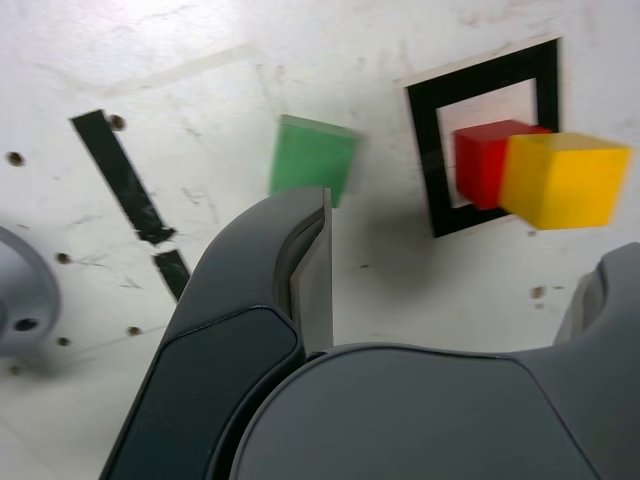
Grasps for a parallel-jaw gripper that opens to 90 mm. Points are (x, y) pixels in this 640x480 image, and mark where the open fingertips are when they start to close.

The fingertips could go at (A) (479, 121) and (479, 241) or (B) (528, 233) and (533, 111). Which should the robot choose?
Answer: B

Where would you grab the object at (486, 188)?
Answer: [[530, 249], [547, 89]]

